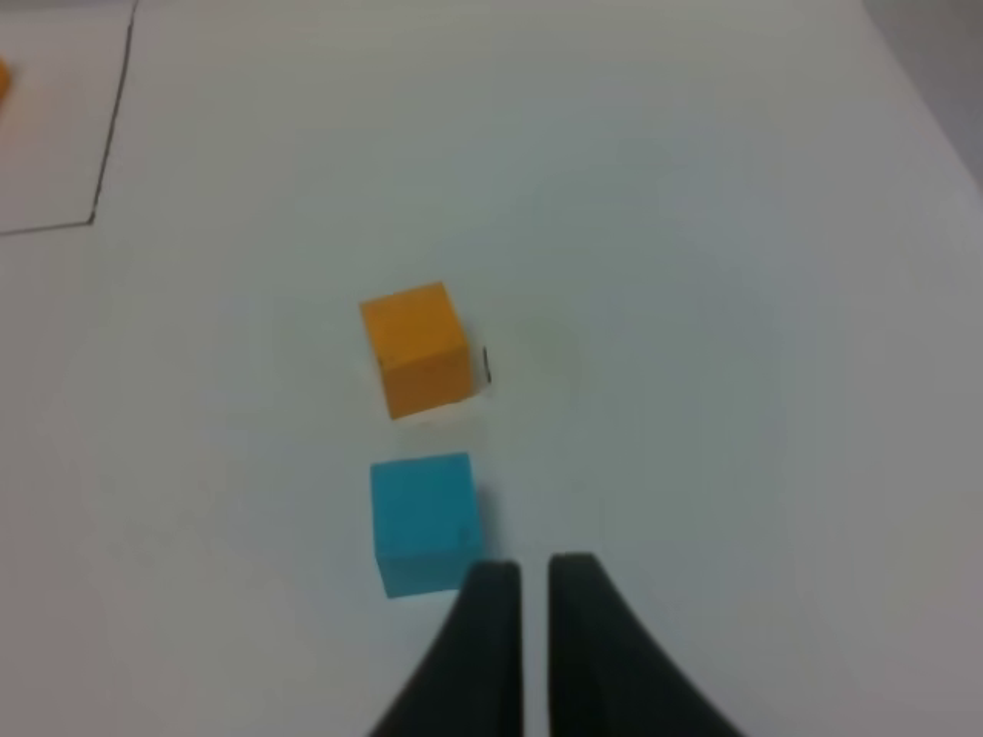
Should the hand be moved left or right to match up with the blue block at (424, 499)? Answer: Left
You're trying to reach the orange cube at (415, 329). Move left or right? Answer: Left
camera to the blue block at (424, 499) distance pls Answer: Approximately 35.7 cm
